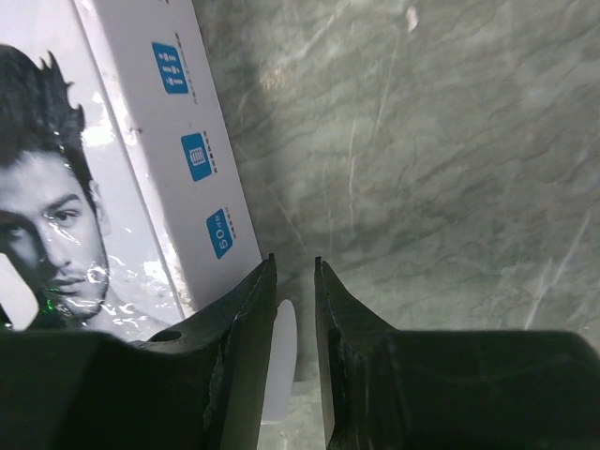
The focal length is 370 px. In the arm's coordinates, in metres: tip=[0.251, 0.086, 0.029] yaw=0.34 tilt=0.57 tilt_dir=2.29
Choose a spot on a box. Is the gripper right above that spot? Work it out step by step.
Box: pixel (126, 225)
Going straight down, the gripper lands at: (307, 248)
Gap right in the image ~ -0.039 m
Gap up in the image ~ 0.031 m
Image right, in the arm's axes = (cos(yaw), sin(yaw)) = (cos(0.34), sin(0.34)) = (0.943, 0.333)
Image up, in the arm's axes = (-sin(yaw), cos(yaw)) = (-0.333, 0.943)
Move = gap right * image right + gap up * image up = -0.039 * (0.943, 0.333) + 0.031 * (-0.333, 0.943) = (-0.047, 0.016) m
Goal = tip + move = (0.251, 0.086) + (-0.047, 0.016) = (0.204, 0.102) m
Length of the move = sqrt((-0.047)**2 + 0.016**2) = 0.050 m
Lined up (within 0.02 m)? 0.050 >= 0.02, so no
